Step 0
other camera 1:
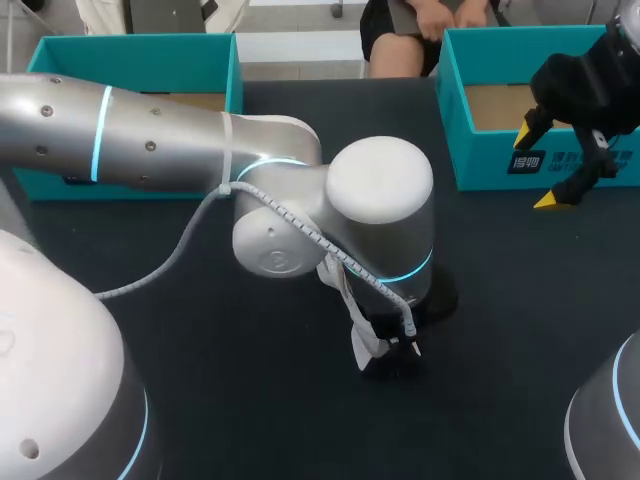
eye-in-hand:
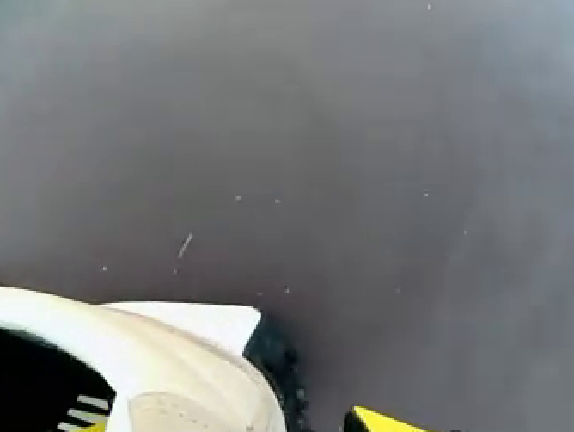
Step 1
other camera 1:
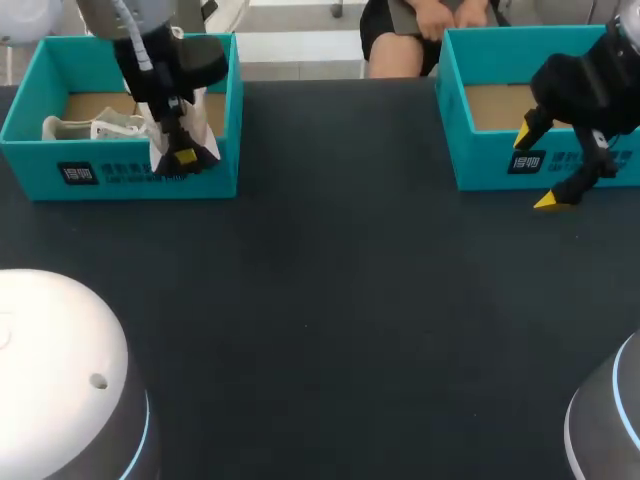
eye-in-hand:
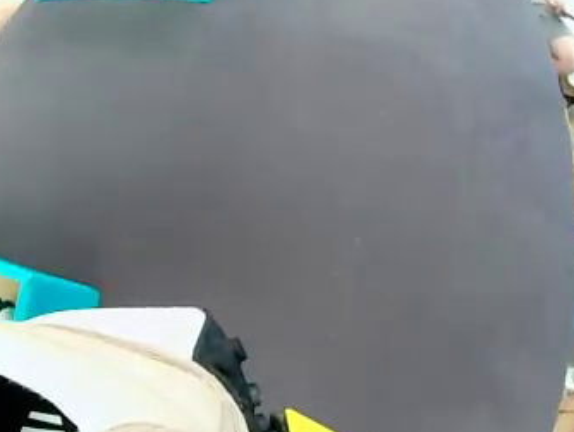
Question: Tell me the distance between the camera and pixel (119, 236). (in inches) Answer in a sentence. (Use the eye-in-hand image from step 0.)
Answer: That's 6.1 in.

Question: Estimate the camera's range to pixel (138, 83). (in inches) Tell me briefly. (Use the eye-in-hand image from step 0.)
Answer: Somewhere near 7.2 in.

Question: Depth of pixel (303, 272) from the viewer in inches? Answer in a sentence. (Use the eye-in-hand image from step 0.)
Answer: The camera is 6.2 in from pixel (303, 272).

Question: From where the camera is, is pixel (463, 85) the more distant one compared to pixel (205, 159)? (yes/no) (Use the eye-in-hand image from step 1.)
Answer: yes

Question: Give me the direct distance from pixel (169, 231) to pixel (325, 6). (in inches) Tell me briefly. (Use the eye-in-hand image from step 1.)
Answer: approx 15.6 in

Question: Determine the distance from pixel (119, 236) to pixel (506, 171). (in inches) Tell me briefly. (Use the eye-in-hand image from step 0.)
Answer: Around 8.3 in, point to point.

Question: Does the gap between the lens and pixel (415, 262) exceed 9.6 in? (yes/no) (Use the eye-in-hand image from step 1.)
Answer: yes

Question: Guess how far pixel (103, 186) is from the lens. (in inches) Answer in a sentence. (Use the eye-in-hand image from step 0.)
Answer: It's roughly 6.4 in from the lens.

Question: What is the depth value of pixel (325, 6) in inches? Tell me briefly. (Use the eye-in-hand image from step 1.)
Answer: 18.9 in or so.

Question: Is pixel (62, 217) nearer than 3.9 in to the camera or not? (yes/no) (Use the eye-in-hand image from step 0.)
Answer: no

